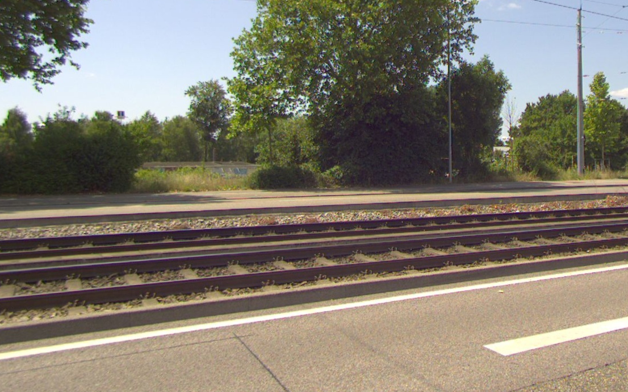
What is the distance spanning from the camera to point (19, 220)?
11225 millimetres

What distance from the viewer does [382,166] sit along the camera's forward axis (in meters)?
30.1

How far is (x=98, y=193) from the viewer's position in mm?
21629

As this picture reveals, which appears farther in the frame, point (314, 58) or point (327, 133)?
point (327, 133)

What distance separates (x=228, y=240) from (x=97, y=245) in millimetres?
1996

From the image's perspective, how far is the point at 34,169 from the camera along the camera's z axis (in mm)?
23039

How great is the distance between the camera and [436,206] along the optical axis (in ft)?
47.9

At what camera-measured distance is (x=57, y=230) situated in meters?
11.1

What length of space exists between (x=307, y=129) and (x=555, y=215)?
2182 cm

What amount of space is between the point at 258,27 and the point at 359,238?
20070 mm

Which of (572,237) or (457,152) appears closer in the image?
(572,237)

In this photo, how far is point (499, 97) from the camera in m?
31.9

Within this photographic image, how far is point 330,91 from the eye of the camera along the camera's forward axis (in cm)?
2875

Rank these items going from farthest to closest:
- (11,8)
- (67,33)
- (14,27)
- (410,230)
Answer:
(14,27) > (67,33) > (11,8) > (410,230)

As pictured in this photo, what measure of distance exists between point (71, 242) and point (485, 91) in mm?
26854

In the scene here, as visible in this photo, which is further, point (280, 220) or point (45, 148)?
point (45, 148)

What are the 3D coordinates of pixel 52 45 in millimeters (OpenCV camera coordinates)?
(-10540, -5917, 23701)

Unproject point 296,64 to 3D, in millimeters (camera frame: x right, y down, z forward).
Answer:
(-822, -6377, 28119)

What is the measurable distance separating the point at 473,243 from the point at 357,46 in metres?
17.4

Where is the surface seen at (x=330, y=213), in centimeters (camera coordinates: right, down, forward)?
(43, 39, 1328)

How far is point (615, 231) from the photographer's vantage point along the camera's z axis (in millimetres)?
10969

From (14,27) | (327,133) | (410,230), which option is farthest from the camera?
(327,133)

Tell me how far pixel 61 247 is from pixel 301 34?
20.4 meters
